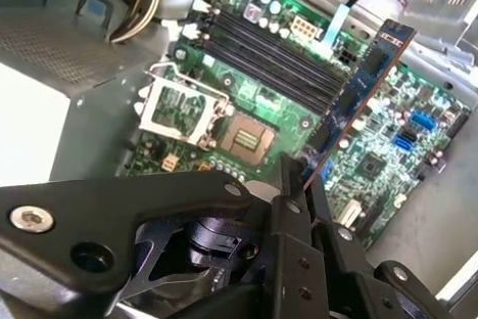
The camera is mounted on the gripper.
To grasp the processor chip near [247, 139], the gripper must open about 0.041 m.
